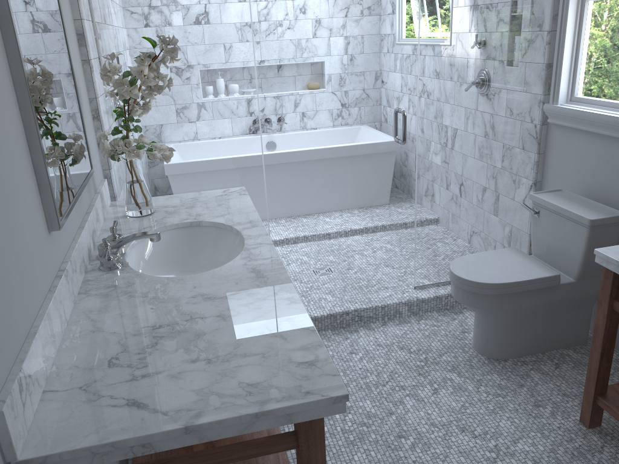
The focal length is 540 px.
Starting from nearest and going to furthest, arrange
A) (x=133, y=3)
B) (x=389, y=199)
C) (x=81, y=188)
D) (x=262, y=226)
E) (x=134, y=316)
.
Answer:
(x=134, y=316), (x=81, y=188), (x=262, y=226), (x=389, y=199), (x=133, y=3)

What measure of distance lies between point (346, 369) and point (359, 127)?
4.44 m

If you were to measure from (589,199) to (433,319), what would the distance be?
102 centimetres

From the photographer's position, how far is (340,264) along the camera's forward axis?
5017 millimetres

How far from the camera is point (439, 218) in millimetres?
5920

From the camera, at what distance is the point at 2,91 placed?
1.21m

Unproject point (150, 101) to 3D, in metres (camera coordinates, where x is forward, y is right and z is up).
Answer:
(2.15, -0.64, 0.52)

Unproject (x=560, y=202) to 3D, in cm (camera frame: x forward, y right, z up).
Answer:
(261, 122, 15)

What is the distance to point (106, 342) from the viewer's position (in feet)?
4.31

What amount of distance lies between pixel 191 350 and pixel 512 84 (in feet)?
16.9

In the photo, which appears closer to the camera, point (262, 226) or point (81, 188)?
point (81, 188)

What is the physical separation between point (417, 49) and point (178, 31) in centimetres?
289

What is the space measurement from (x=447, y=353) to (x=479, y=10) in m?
4.42

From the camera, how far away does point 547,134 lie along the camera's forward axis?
2.97 m

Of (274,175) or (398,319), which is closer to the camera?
(398,319)

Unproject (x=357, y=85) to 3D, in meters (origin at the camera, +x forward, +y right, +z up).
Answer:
(6.65, 0.60, 1.82)

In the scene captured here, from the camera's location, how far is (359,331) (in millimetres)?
2951

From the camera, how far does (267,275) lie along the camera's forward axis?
1.63m

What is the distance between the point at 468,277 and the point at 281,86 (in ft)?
15.3

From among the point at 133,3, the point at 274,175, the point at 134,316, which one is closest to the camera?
the point at 134,316

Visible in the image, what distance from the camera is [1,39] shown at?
1.25 m

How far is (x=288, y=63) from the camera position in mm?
6506

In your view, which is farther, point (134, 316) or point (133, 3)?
point (133, 3)
